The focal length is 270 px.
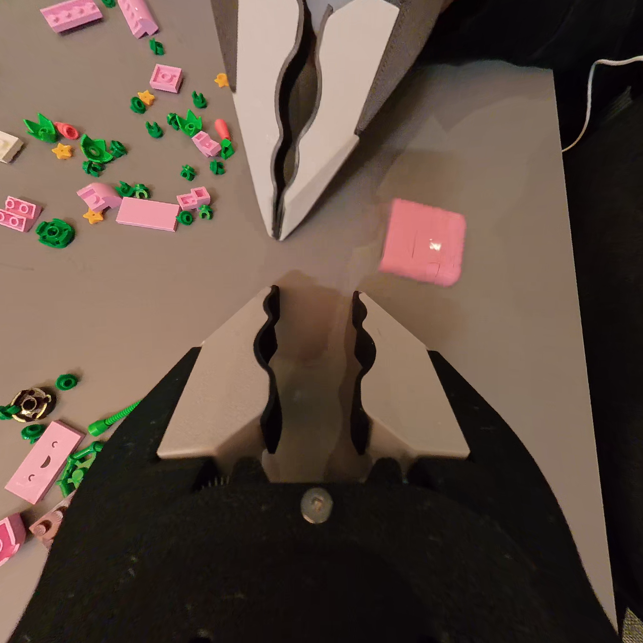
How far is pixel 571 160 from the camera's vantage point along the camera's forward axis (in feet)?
0.621

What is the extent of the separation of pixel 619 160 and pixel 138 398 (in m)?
0.308

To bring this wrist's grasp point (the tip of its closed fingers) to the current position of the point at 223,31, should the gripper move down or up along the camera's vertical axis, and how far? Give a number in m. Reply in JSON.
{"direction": "up", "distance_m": 0.103}

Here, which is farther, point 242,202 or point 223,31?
point 242,202

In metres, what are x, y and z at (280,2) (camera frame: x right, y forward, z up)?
(-0.015, 0.102, 0.121)

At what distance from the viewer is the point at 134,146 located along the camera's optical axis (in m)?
0.166

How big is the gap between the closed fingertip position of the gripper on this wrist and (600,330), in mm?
161

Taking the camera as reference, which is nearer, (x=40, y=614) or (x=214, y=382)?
(x=40, y=614)

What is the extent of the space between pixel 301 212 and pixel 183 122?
0.330 ft

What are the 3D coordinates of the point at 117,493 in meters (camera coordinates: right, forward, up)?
(-0.042, 0.055, -0.035)

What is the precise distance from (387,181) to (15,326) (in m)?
0.224

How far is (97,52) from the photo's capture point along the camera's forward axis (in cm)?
17.8

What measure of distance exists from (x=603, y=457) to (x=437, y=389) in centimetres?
14.9

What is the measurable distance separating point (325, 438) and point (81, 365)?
13.0 cm

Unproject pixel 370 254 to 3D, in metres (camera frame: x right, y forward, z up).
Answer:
(0.030, 0.163, 0.041)

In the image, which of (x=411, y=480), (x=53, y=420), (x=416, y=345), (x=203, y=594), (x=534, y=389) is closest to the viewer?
(x=203, y=594)

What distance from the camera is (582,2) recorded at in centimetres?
16.5

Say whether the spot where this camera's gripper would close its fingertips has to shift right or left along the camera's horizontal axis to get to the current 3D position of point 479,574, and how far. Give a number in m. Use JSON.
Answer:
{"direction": "right", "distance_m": 0.025}

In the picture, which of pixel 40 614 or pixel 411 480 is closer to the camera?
pixel 40 614

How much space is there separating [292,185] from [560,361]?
178 millimetres

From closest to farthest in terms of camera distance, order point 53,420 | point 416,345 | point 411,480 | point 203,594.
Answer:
point 203,594, point 411,480, point 416,345, point 53,420

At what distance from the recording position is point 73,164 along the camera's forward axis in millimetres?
160

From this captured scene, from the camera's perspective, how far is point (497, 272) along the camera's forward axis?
0.166m

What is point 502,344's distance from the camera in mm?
156

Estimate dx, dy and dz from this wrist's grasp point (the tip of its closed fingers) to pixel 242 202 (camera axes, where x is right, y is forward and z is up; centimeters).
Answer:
(-4.8, 1.1, 5.8)

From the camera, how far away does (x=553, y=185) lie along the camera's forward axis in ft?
0.597

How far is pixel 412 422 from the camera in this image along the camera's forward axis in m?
0.070
